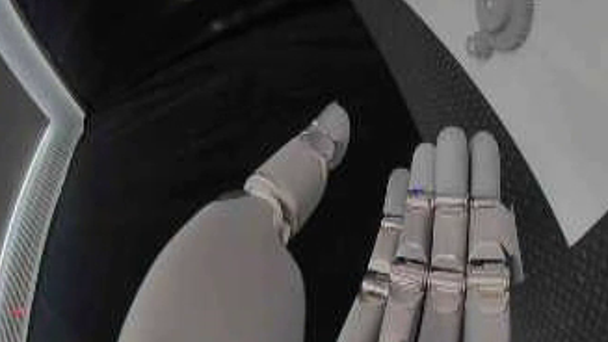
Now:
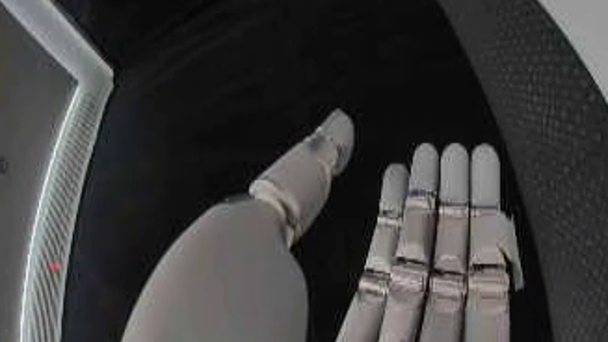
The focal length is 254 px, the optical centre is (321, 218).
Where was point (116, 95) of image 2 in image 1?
[86, 139]
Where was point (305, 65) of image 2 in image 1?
[271, 126]
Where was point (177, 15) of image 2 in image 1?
[151, 65]
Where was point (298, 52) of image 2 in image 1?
[264, 113]
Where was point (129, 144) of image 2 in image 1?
[98, 190]
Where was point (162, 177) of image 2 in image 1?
[130, 228]
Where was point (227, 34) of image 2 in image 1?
[198, 89]
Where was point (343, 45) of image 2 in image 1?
[306, 108]
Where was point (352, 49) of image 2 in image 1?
[314, 112]
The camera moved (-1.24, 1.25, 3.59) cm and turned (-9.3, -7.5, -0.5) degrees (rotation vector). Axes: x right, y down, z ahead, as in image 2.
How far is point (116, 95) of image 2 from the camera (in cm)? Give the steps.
Match in image 1: (86, 139)
Lens distortion: too large to triangulate
Depth ≈ 114.0 cm
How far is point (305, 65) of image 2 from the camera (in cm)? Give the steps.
Match in image 1: (271, 126)
Lens distortion: too large to triangulate
Depth ≈ 80.8 cm
